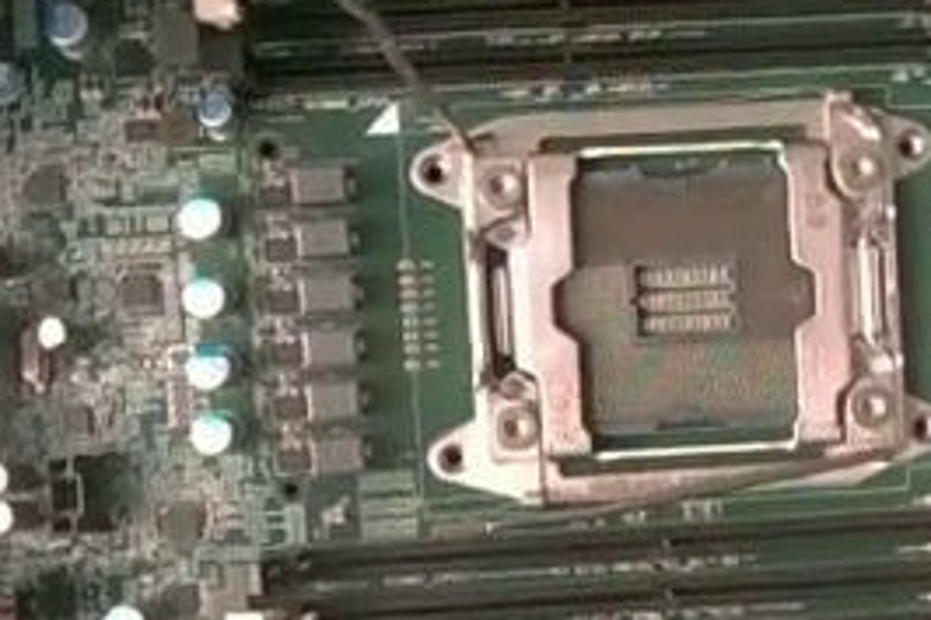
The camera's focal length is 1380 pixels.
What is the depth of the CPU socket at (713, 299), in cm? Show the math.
Actual size ≈ 8.3 cm
Edges: (472, 315), (898, 288)
Apparent size = √((898 - 472)² + (315 - 288)²) = 427 px
Depth = focal length × actual size / apparent size = 1380 × 8.3 / 427 = 26.8 cm
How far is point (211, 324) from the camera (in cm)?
26.9
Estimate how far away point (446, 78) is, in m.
0.27
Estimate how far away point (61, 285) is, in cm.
26.7
